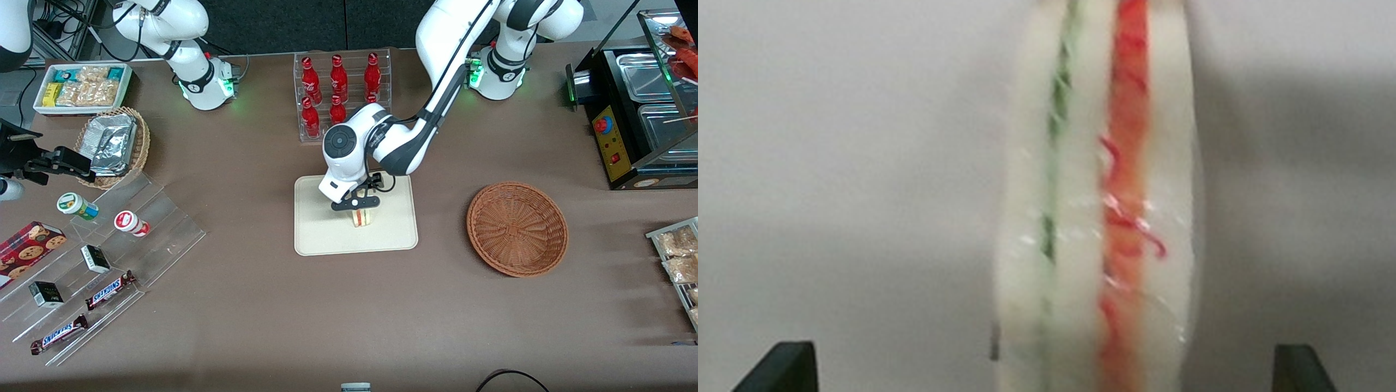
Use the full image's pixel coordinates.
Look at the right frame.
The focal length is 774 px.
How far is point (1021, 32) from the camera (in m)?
0.24
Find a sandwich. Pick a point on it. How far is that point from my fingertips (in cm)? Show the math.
Where the fingertips would meet: at (1051, 355), depth ≈ 16.3 cm
Sandwich: at (1100, 277), depth ≈ 17.8 cm
Ahead = object depth − fingertip depth = 17.8 − 16.3 = 1.5 cm
Right of the fingertips ≈ 1.0 cm
Down from the fingertips ≈ -1.3 cm
Total distance = √(ahead² + right² + down²) = √(1.5² + 1.0² + (-1.3)²) = 2.2 cm
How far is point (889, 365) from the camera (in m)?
0.28
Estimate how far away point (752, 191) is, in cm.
26.8
